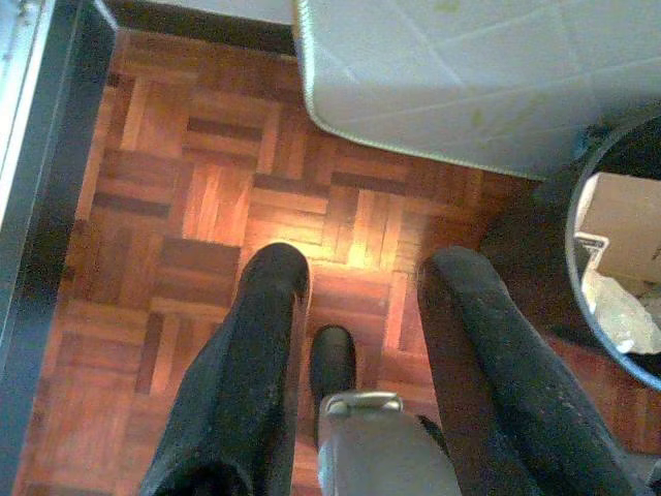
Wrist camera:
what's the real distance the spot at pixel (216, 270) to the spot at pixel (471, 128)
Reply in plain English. I'd say 43.8 centimetres.
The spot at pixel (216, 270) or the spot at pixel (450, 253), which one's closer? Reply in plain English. the spot at pixel (450, 253)
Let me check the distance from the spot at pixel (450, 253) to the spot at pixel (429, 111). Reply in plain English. Straight line: 47.7 centimetres.
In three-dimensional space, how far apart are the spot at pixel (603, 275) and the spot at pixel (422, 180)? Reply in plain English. Around 29.8 centimetres, point to point.
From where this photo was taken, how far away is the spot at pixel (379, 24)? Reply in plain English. Its depth is about 37.5 centimetres.
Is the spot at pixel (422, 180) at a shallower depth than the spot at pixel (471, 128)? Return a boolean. False
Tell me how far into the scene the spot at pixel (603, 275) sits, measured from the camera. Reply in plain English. It's 57.5 centimetres away.
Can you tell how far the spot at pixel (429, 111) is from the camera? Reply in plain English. About 53.3 centimetres.
